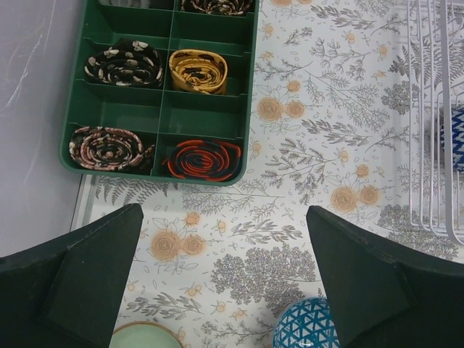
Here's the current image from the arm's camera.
> Is the gripper more to the left than the blue-patterned bowl at 305,325 is?
yes
> For alignment with the pale green bowl at 139,333, would you move the gripper left or right?
Left, that's it.
